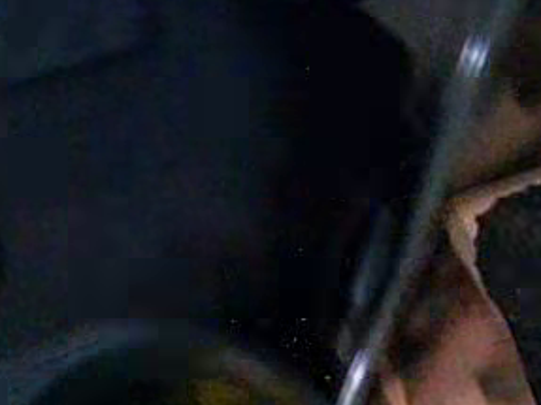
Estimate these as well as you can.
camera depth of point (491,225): 10 cm.
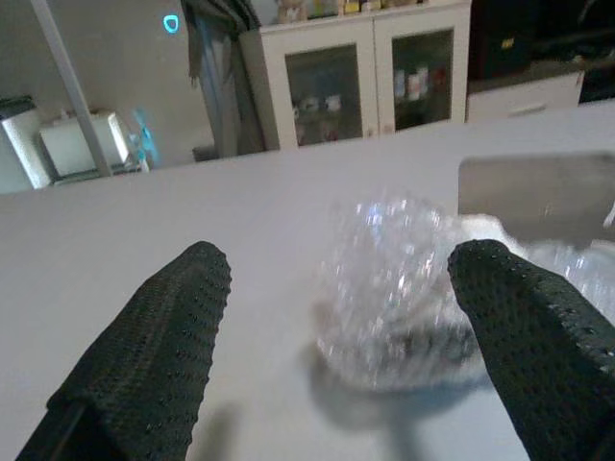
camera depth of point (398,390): 17 cm.
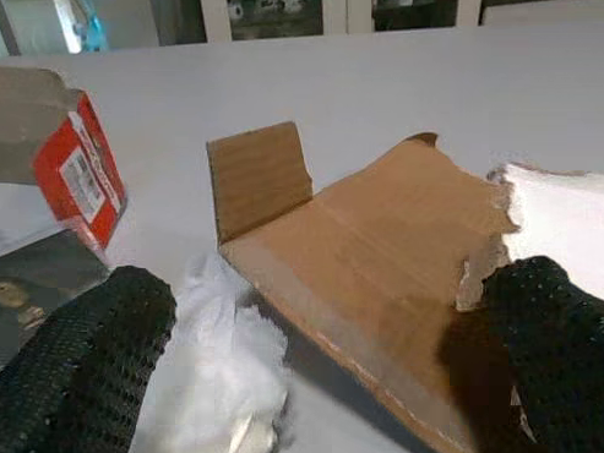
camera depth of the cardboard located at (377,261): 17 cm.
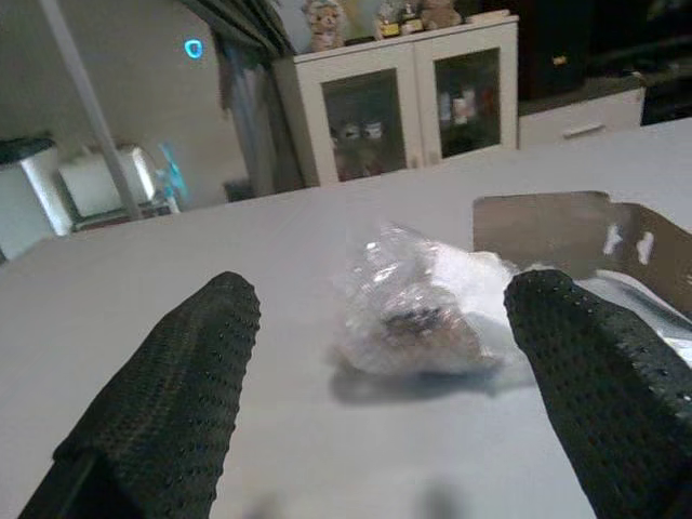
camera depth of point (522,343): 10 cm.
